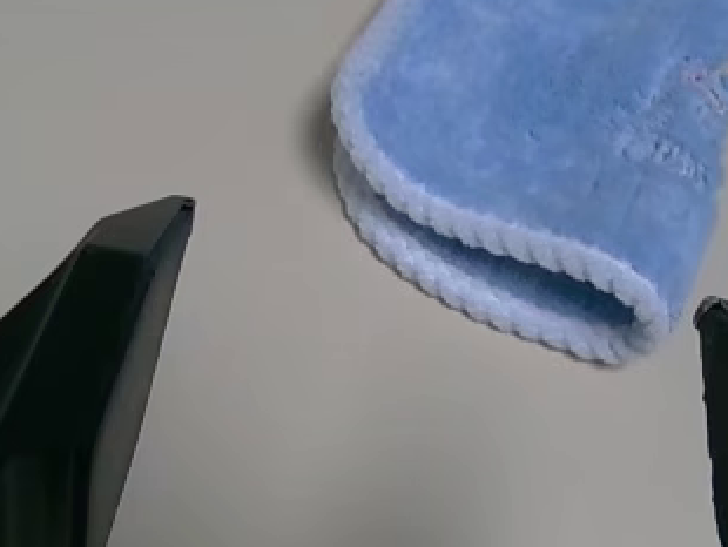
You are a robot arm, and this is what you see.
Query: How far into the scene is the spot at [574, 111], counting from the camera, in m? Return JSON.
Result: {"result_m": 0.234}
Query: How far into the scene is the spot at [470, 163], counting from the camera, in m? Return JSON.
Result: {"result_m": 0.220}
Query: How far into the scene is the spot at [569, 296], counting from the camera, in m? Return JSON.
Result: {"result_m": 0.218}
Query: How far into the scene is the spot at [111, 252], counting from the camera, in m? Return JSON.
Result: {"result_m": 0.103}
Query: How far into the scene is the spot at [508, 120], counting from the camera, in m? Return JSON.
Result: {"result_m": 0.231}
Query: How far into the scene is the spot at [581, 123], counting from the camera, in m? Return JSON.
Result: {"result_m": 0.231}
